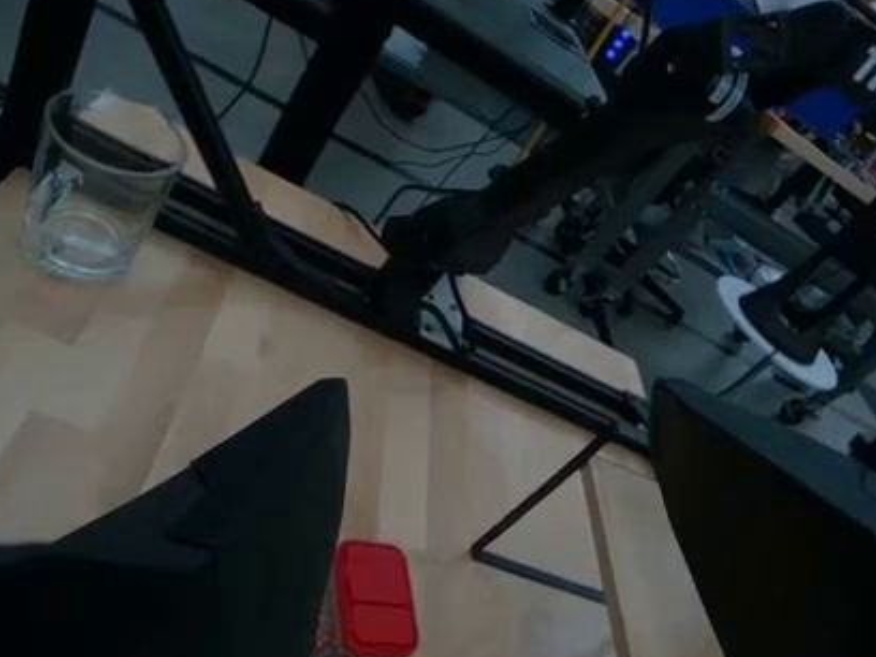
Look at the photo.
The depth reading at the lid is 39.0 cm.
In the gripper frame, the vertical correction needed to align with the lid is 25.4 cm down.
